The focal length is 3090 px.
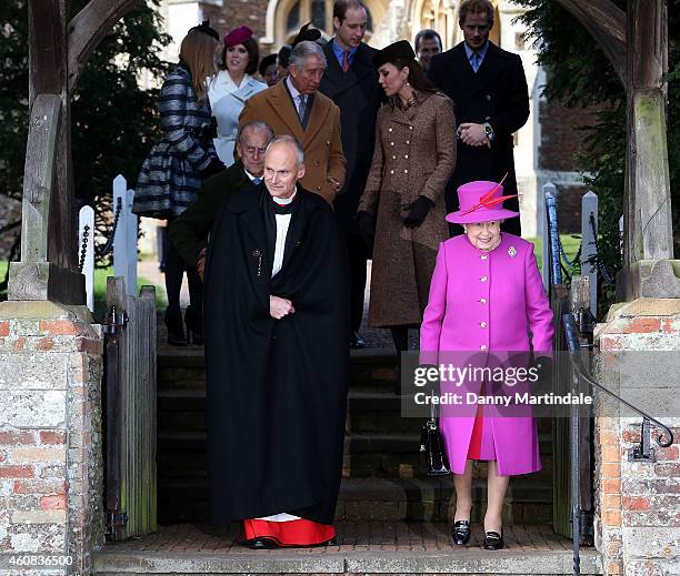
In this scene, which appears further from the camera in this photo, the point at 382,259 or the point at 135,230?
the point at 135,230

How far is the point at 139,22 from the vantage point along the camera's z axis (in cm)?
2644

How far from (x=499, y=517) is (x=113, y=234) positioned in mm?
7286

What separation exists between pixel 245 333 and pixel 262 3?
62.9m

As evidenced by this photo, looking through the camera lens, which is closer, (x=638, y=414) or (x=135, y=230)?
(x=638, y=414)

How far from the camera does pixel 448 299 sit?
14.6 meters

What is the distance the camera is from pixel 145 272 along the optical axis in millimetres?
46156

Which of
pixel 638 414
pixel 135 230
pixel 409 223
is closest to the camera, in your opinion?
pixel 638 414

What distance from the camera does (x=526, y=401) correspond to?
47.4ft

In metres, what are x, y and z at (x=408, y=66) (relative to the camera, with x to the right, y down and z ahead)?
(0.37, -1.21, 16.87)

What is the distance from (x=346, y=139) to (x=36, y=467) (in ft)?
19.0

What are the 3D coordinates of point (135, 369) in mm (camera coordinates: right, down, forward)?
(-1024, 405, 15422)

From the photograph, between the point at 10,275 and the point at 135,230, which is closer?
the point at 10,275

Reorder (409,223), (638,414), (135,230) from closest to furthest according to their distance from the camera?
(638,414) < (409,223) < (135,230)

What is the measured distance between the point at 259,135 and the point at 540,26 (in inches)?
147

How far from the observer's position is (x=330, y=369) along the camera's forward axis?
14687mm

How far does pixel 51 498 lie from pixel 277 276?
1646 mm

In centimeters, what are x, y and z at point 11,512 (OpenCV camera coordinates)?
(-147, 100, 1379)

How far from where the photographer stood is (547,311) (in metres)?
14.4

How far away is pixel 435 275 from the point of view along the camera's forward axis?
14.7 meters

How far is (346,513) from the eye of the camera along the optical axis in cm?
1609

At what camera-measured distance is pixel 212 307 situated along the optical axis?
14.6 metres

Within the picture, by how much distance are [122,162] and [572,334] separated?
42.1 ft
